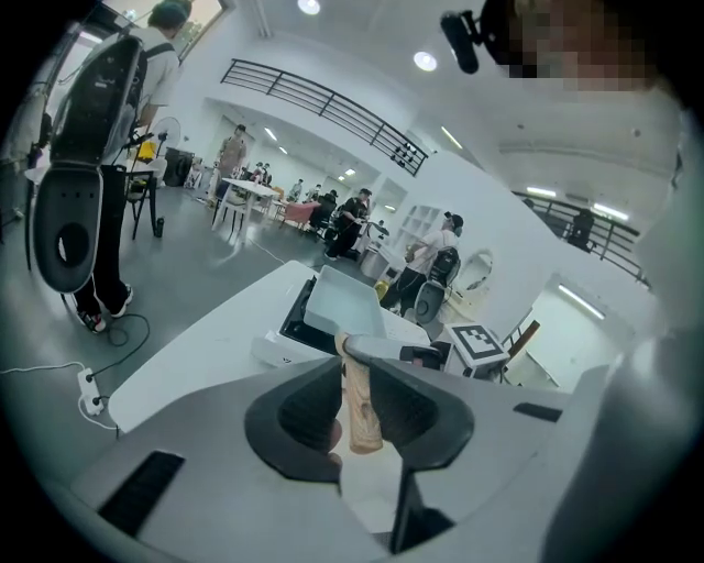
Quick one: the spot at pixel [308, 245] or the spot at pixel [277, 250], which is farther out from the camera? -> The spot at pixel [308, 245].
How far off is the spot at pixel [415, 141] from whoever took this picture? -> 5.22m.
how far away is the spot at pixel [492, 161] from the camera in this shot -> 4.29m.
